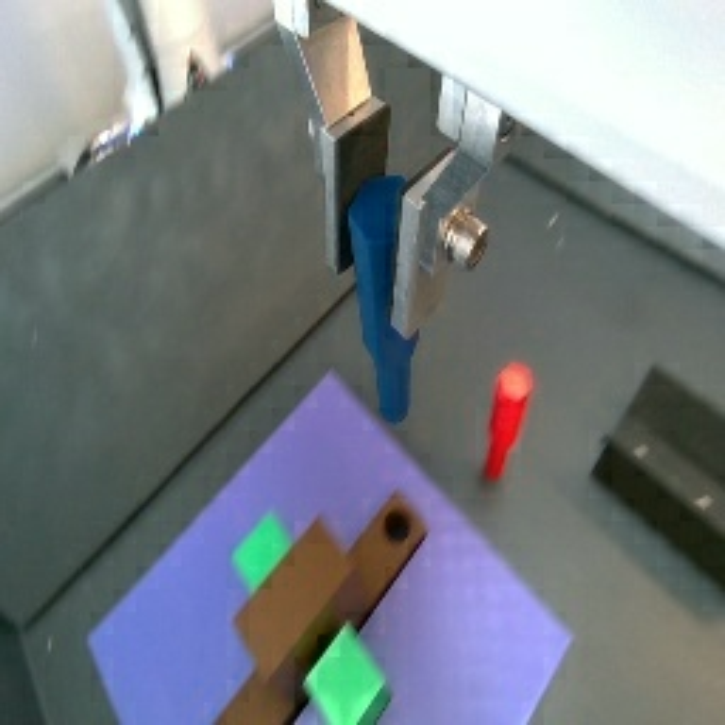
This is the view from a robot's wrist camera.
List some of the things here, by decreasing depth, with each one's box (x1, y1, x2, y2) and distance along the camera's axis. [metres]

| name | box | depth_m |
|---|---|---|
| black rectangular block | [595, 368, 725, 586] | 0.372 |
| brown block with hole | [348, 493, 428, 617] | 0.322 |
| red peg | [484, 362, 532, 481] | 0.308 |
| purple square board | [91, 374, 569, 725] | 0.282 |
| green block | [232, 513, 292, 592] | 0.265 |
| green block | [303, 626, 391, 725] | 0.227 |
| brown block with hole | [235, 521, 365, 700] | 0.227 |

